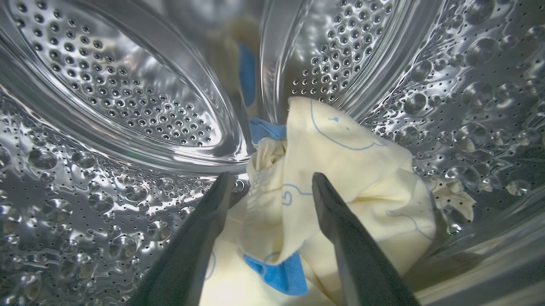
The camera is separated from pixel x=256, y=37 by 0.246 metres.
The depth at pixel x=238, y=48 is 0.247 metres.
Relative to the camera, pixel x=287, y=11 sits at a depth of 0.237 metres.
From where the picture was taken, pixel x=307, y=35 is about 0.252 metres away.
